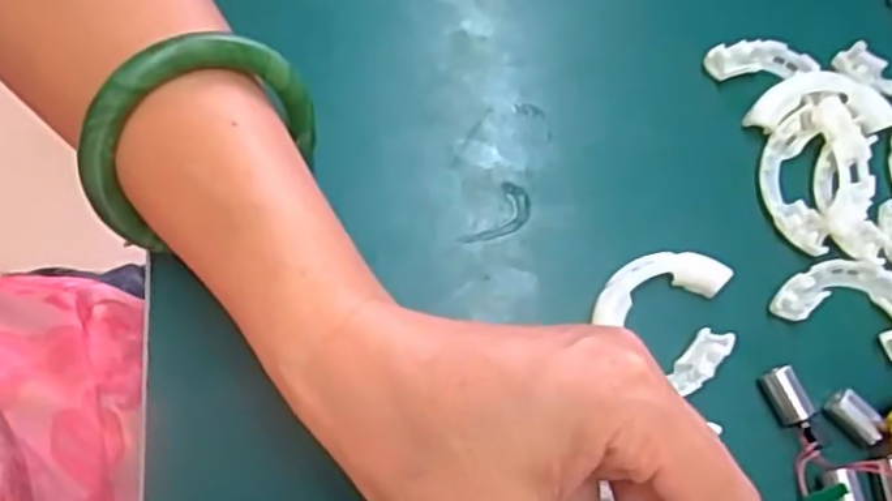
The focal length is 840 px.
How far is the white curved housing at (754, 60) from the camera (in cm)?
33.2
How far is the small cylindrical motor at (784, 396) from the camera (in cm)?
30.0
